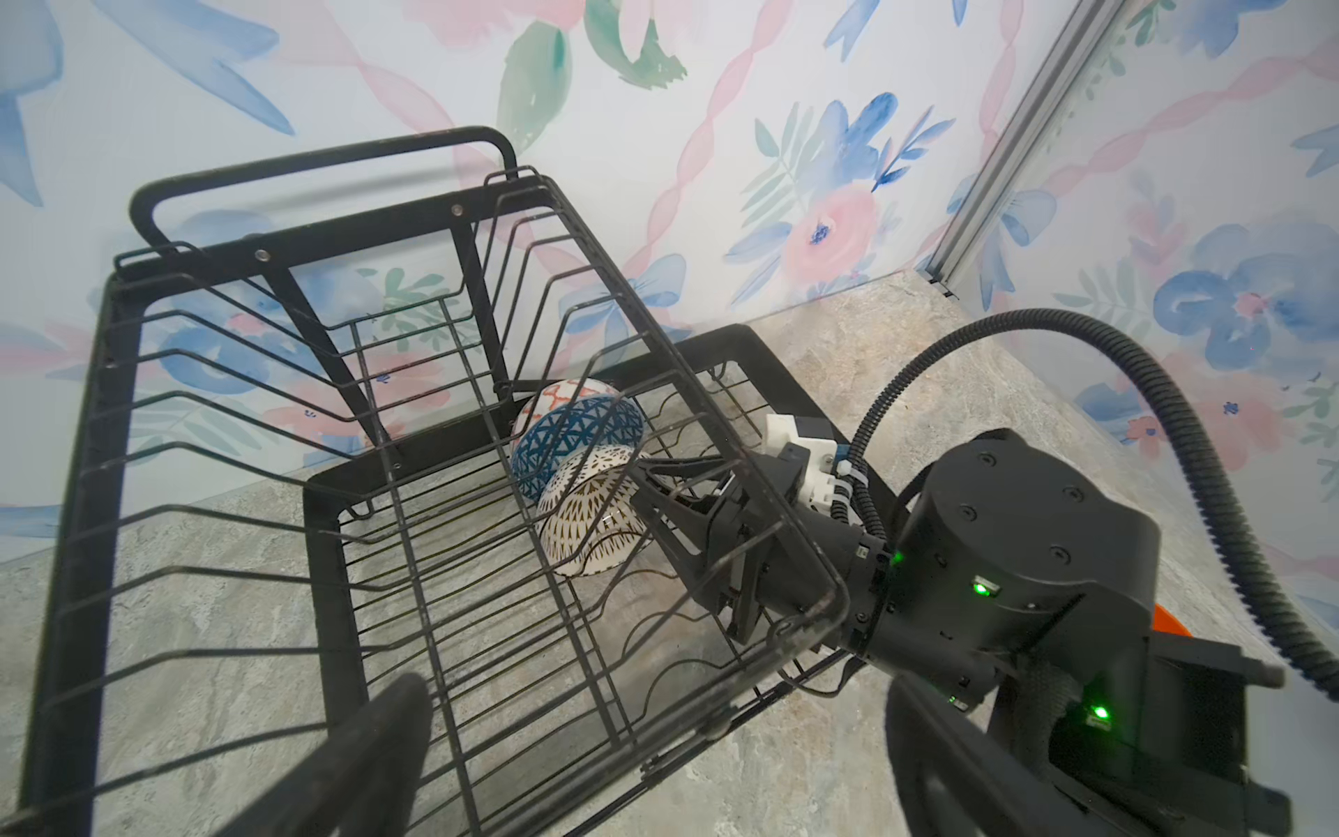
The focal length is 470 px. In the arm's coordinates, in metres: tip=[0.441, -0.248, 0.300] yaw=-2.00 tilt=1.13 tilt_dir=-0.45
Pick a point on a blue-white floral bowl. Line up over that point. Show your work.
Blue-white floral bowl: at (574, 425)
Where the gripper would land: (646, 731)
Error right in the picture ~ -0.050 m
Error up in the picture ~ 0.198 m
Picture right, in the arm's axes = (cos(yaw), sin(yaw)) = (cos(-2.00), sin(-2.00)) = (-0.416, -0.909)
Picture up, in the arm's axes = (-sin(yaw), cos(yaw)) = (0.909, -0.416)
Move = error right * picture right + error up * picture up = -0.050 * (-0.416, -0.909) + 0.198 * (0.909, -0.416) = (0.201, -0.037) m
New position = tip + move = (0.441, -0.248) + (0.201, -0.037) = (0.642, -0.285) m
Distance to move = sqrt(0.201**2 + (-0.037)**2) = 0.204 m
Lined up already (within 0.02 m)? 0.204 >= 0.02, so no
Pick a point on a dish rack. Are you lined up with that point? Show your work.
Dish rack: at (239, 612)
Where the gripper would land: (646, 731)
Error right in the picture ~ -0.306 m
Error up in the picture ~ 0.104 m
Picture right, in the arm's axes = (cos(yaw), sin(yaw)) = (cos(-2.00), sin(-2.00)) = (-0.416, -0.909)
Picture up, in the arm's axes = (-sin(yaw), cos(yaw)) = (0.909, -0.416)
Move = error right * picture right + error up * picture up = -0.306 * (-0.416, -0.909) + 0.104 * (0.909, -0.416) = (0.222, 0.235) m
New position = tip + move = (0.441, -0.248) + (0.222, 0.235) = (0.663, -0.013) m
Distance to move = sqrt(0.222**2 + 0.235**2) = 0.323 m
Lined up (within 0.02 m)? 0.323 >= 0.02, so no
